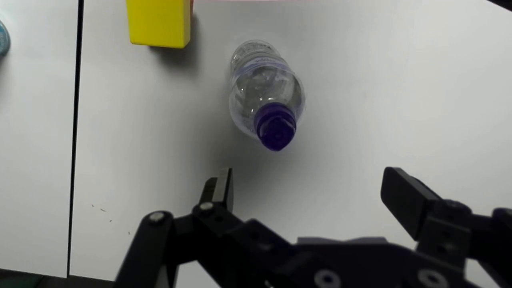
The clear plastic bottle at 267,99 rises 24.8 centimetres from the work surface.
